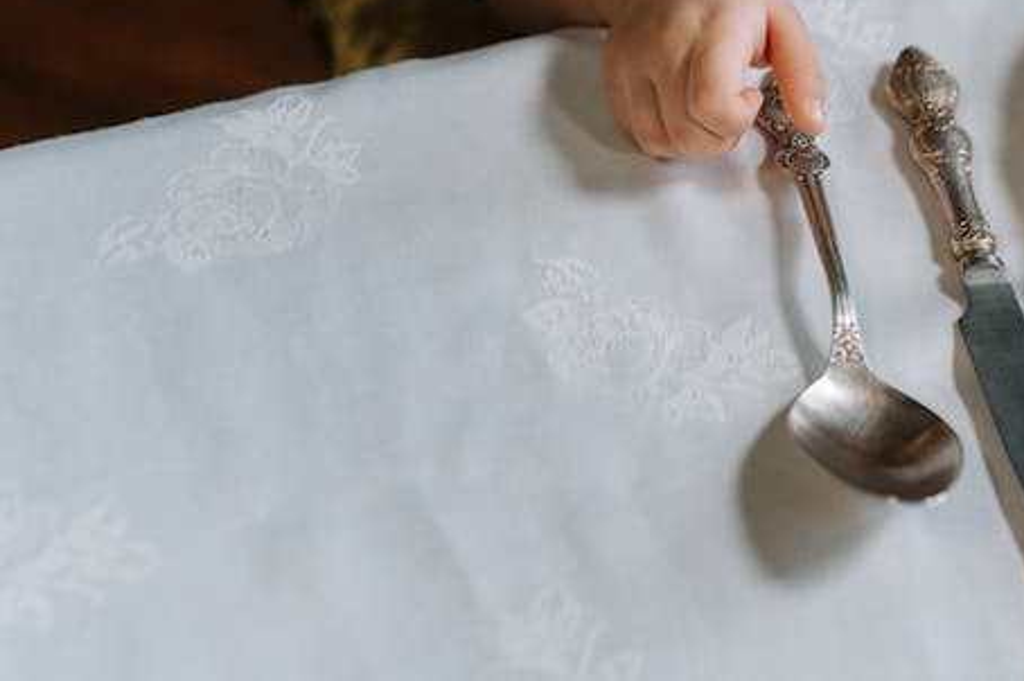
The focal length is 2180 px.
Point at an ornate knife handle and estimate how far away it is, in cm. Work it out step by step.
Pixel: (941, 149)
Edges: (907, 48), (980, 260)
Size in the image = sqrt((980 - 907)**2 + (260 - 48)**2) = 224 px
True size ~ 8.2 cm
Distance from the camera = focal length * true size / size in the image = 2180 * 8.2 / 224 = 79.8 cm
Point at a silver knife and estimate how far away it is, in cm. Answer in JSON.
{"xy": [991, 303], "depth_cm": 75.2}
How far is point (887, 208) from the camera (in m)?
0.79
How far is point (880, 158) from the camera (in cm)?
80.2
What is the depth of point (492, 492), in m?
0.70
